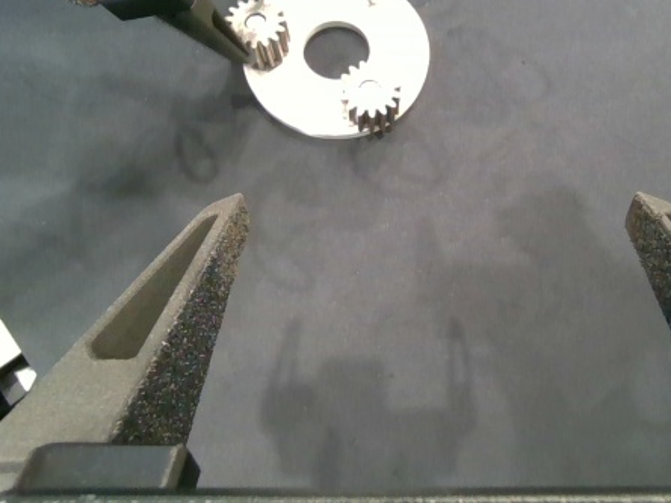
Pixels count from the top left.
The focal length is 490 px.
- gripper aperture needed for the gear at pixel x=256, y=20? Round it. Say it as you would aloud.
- three centimetres
